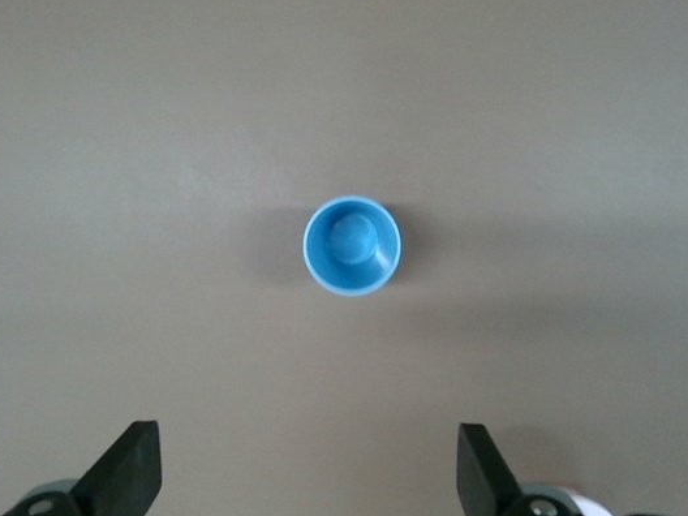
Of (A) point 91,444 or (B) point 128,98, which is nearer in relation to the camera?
(B) point 128,98

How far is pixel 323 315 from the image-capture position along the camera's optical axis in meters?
0.54

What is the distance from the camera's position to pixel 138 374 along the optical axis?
0.54 metres

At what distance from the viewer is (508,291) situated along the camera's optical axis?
530 millimetres

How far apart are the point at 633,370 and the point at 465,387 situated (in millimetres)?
180

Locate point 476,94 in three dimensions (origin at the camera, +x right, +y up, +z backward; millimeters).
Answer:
(134, 165, -512)

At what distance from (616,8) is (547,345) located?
0.35 metres

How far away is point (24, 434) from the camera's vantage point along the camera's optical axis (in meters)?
0.55

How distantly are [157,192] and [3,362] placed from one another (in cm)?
25.7

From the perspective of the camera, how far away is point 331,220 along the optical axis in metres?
0.50

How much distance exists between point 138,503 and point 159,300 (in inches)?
16.78

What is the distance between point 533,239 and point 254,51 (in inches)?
13.56

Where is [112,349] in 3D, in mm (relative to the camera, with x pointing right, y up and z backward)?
(-251, -100, -542)

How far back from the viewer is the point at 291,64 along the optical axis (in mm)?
512

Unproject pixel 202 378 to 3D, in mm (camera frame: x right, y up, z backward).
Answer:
(-153, -131, -544)

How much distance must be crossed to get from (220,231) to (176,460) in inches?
10.22

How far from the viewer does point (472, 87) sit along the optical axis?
1.678 ft

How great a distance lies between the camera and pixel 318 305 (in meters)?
0.54

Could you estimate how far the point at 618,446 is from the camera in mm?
544

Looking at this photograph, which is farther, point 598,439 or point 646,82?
point 598,439
